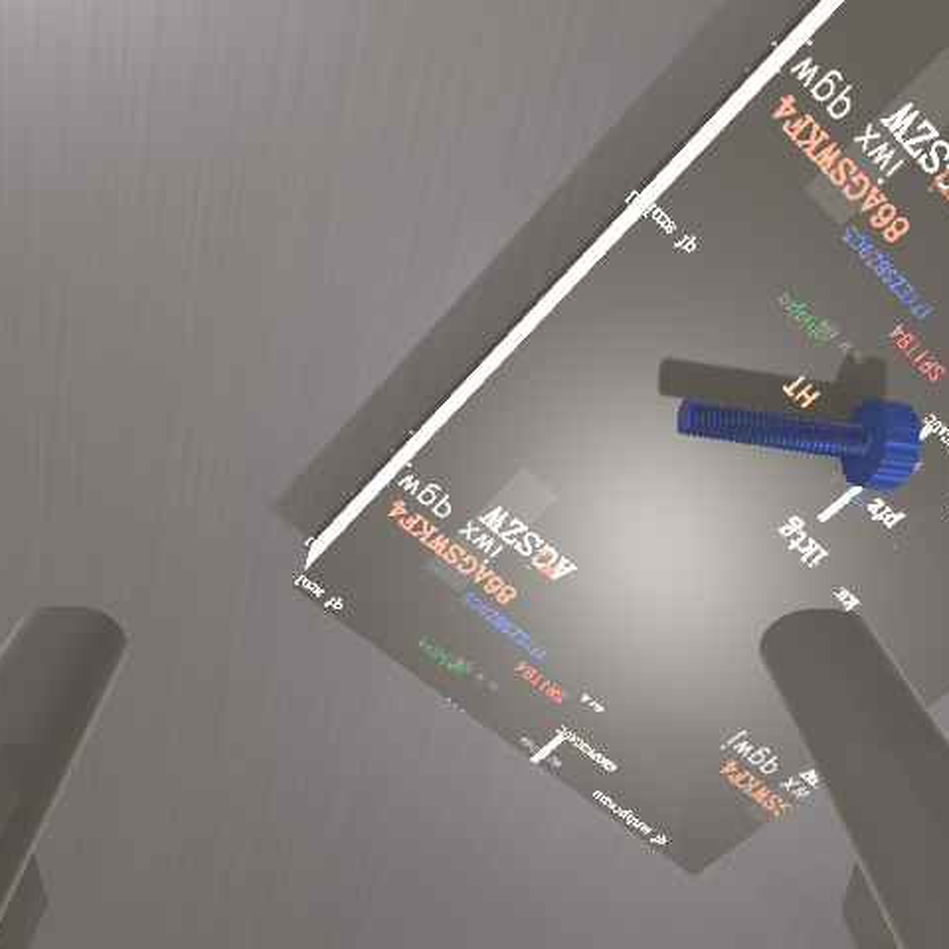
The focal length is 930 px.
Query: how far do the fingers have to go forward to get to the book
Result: Roughly 11.1 centimetres.
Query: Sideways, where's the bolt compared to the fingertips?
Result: Right by 8.9 centimetres.
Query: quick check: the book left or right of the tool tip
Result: Right.
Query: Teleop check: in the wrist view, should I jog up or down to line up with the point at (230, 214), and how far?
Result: Up by 1.8 centimetres.
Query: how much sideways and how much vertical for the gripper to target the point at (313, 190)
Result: Left by 2.9 centimetres, then up by 2.4 centimetres.
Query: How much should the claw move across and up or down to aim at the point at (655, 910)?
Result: Right by 7.1 centimetres, then down by 20.0 centimetres.
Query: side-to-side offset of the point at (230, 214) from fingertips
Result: Left by 4.8 centimetres.
